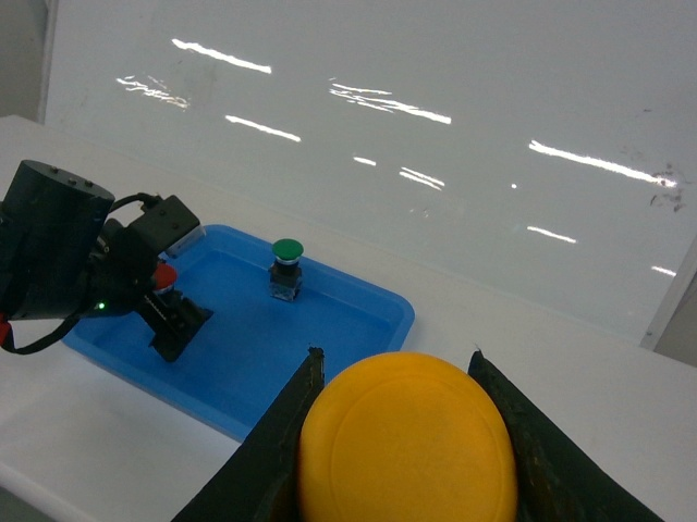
camera-to-surface at (160, 288) distance: 44 cm
lens-to-blue box seen at (359, 327) distance: 55 cm
line length the yellow button seen at (408, 440) to the blue box seen at (359, 327): 48 cm
the surface at (504, 51) distance from the surface at (294, 124): 33 cm
nearer item, the yellow button seen at (408, 440) vs the surface at (245, 113): the yellow button seen at (408, 440)
sensor-to-surface at (404, 54) distance: 64 cm
